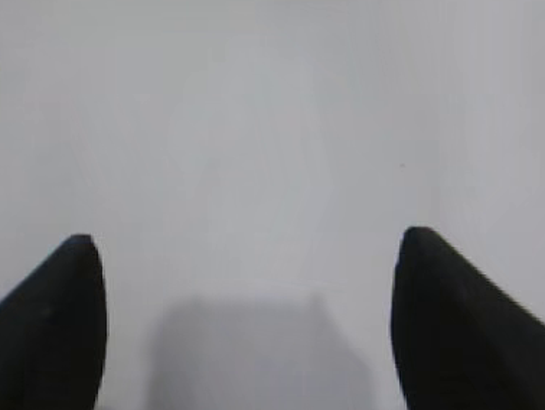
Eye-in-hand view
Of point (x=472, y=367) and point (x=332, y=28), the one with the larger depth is point (x=332, y=28).
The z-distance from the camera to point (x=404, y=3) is 44.7 centimetres.
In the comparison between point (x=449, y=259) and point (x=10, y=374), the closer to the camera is point (x=10, y=374).
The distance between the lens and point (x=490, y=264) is 35.9 centimetres.
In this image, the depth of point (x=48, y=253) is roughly 37.2 centimetres.
